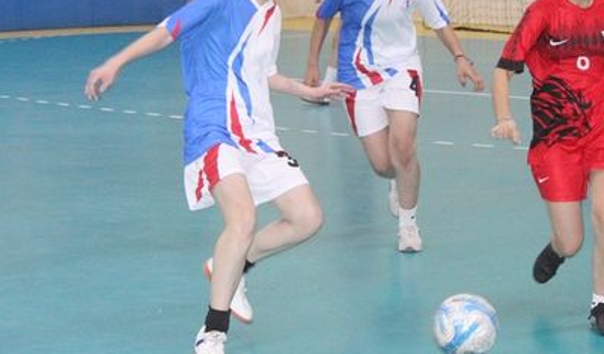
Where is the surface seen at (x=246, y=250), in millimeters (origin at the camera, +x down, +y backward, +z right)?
(302, -5746, -227)

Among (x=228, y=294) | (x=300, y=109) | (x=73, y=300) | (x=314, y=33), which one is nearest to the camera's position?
(x=228, y=294)

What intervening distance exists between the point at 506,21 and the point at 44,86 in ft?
37.9

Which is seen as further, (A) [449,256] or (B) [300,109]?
(B) [300,109]

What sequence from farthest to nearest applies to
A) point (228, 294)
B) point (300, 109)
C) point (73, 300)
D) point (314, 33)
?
1. point (300, 109)
2. point (314, 33)
3. point (73, 300)
4. point (228, 294)

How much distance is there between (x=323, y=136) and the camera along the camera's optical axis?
12.7 meters

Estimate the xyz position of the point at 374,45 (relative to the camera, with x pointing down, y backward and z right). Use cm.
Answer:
(-75, -801, 41)

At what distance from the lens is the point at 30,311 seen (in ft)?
22.2

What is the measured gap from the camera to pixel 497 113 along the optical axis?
597 centimetres

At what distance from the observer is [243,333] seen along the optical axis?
6.32m

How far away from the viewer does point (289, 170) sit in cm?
599

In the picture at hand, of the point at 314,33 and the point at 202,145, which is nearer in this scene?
the point at 202,145

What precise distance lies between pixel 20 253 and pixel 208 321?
2.60 metres

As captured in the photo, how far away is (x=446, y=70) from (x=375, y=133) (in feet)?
35.7

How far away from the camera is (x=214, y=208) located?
938 centimetres

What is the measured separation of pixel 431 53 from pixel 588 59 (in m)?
15.2

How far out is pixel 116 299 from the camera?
6983mm

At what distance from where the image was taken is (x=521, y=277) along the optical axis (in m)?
7.21

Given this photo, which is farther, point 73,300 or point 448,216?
point 448,216

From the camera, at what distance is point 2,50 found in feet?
77.4

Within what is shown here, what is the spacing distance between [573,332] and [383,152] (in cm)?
215

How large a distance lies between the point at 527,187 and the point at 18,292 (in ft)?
13.3

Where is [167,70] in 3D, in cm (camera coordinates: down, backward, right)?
(-149, -1964, -187)
